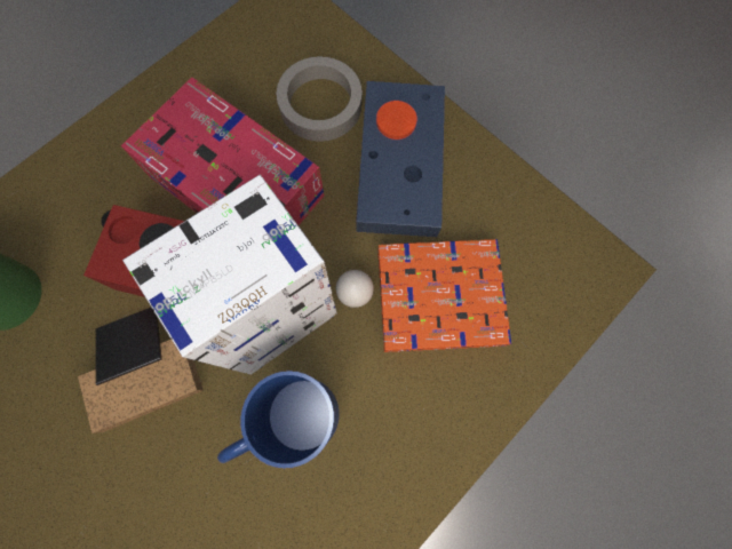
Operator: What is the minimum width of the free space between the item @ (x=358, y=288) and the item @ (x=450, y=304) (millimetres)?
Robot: 8
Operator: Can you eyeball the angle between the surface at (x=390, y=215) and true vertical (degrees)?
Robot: 90
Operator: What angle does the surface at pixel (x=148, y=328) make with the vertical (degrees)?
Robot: 65
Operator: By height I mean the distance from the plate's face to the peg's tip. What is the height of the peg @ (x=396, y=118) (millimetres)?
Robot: 7
